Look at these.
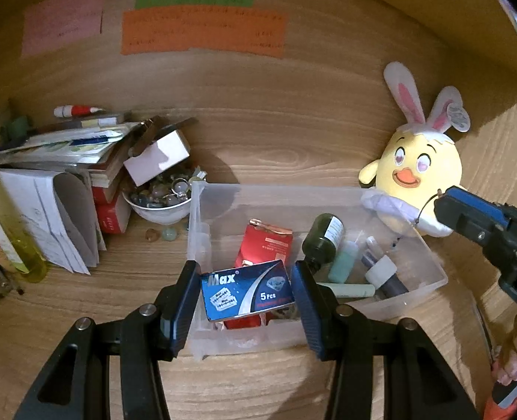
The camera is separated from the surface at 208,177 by 14 inches.
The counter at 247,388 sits 6 inches from the camera.
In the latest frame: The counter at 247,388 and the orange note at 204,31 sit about 15 inches from each other.
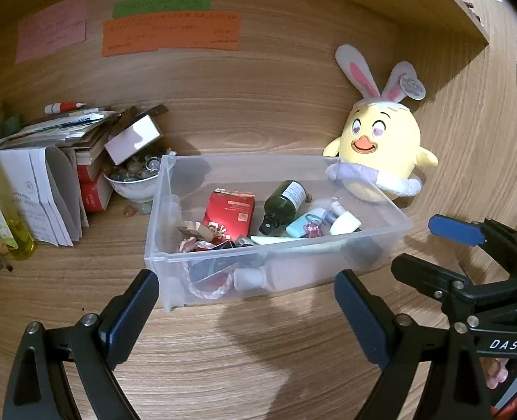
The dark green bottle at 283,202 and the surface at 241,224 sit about 2 inches from each other.
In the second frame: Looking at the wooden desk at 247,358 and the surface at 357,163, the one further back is the surface at 357,163.
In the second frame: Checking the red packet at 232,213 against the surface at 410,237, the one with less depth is the red packet at 232,213.
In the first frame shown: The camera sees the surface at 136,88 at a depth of 9 inches.
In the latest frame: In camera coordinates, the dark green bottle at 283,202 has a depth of 11 inches.
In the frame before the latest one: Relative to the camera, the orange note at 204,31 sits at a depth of 8 inches.
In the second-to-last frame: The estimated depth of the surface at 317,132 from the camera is 13 inches.
